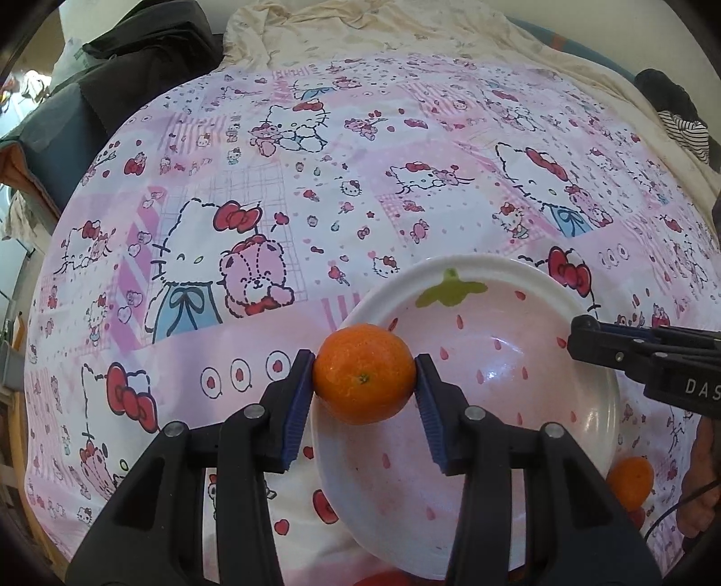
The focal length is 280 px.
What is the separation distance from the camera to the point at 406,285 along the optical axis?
162 millimetres

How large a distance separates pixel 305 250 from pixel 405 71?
436mm

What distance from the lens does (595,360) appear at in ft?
0.383

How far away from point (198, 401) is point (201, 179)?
0.200 m

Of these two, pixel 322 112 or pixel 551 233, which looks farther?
pixel 322 112

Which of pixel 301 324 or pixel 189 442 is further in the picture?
pixel 301 324

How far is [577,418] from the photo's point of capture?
5.17 inches

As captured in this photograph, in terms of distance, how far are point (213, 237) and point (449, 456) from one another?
202 mm

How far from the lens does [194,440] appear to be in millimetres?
62

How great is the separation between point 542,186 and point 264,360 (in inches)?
11.26

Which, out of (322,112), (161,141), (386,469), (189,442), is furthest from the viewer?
(322,112)

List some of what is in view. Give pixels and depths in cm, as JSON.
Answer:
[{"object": "strawberry bowl", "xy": [496, 280], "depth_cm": 17.1}, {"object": "round orange", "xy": [364, 373], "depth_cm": 9.7}]

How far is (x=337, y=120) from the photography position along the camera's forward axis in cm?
27.8

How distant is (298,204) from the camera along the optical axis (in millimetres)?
204

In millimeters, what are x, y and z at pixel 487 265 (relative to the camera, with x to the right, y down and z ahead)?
(83, -16, 170)

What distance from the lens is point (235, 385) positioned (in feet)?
0.447

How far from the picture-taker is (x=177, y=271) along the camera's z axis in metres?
0.163

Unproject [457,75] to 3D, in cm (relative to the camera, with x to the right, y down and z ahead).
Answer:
(17.8, -40.0, 38.1)
